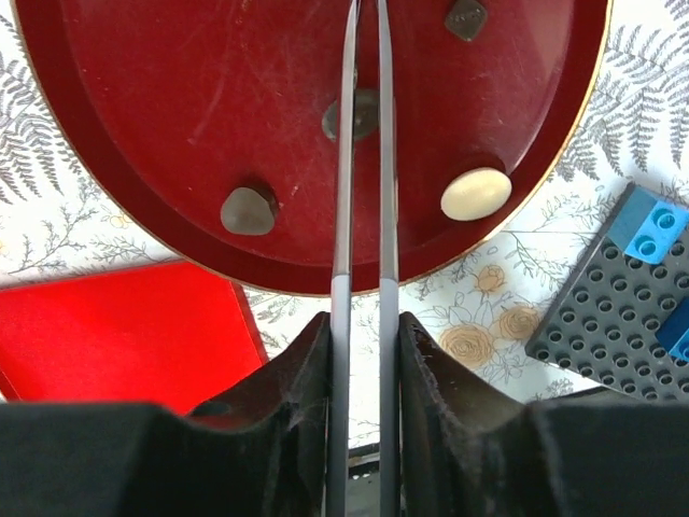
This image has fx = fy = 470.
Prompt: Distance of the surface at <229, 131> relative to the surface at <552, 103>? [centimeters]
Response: 18.6 cm

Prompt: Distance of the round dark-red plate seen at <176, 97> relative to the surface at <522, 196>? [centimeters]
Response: 21.0 cm

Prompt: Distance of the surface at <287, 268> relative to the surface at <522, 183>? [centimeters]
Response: 15.6 cm

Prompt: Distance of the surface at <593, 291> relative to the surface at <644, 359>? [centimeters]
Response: 6.3 cm

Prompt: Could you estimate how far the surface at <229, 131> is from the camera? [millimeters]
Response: 287 mm

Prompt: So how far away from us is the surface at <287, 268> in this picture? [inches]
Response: 12.3 in

